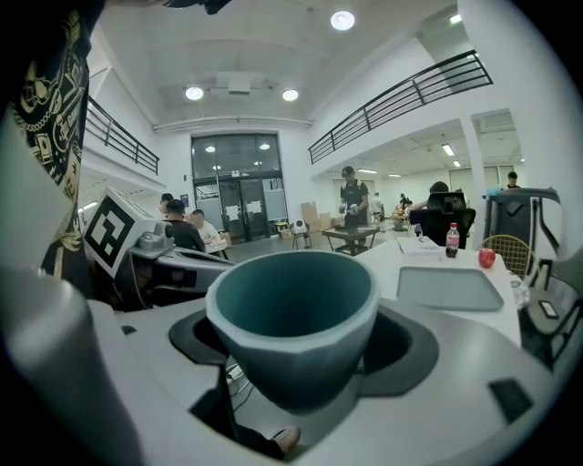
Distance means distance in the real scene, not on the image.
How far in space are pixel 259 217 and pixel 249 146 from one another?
9.817 ft

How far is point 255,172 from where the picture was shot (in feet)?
17.016

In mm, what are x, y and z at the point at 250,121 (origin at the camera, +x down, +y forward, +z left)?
(-4310, 4498, 1778)

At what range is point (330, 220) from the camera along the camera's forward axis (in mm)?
6404

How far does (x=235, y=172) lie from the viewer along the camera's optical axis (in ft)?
15.977

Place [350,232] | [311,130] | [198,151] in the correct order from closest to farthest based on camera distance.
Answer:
[350,232]
[198,151]
[311,130]

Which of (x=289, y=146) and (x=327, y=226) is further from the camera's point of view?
(x=327, y=226)

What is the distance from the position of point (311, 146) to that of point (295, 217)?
3.141m

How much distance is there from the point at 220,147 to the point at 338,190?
18.182 feet

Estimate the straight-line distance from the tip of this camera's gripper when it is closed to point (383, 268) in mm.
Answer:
575

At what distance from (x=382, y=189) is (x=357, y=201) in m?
5.042

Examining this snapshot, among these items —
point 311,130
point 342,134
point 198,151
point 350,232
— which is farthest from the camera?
point 311,130

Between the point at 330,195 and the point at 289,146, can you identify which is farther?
the point at 330,195

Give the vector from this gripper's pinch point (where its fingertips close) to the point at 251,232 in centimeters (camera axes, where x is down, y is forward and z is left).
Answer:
(5.0, 526.0, 175.0)

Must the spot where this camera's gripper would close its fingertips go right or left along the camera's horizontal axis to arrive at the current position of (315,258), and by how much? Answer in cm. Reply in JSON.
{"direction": "right", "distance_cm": 2.1}

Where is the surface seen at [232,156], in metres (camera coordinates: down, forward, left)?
(-2.920, 4.786, 2.487)

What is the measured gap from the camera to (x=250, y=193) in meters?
5.214

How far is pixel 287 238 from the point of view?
16.721ft

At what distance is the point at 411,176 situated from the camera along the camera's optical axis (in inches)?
177.66

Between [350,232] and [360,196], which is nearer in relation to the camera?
[350,232]

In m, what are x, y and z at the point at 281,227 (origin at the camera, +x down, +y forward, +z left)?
(-0.081, 5.584, 0.601)

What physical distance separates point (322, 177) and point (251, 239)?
13.840 feet

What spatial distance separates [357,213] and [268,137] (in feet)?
17.703

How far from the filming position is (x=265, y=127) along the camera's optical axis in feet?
15.938

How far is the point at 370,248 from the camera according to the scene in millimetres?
1879

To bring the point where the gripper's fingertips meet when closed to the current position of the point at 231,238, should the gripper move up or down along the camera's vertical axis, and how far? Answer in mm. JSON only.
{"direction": "down", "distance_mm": 259}

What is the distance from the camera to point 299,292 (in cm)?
10.0
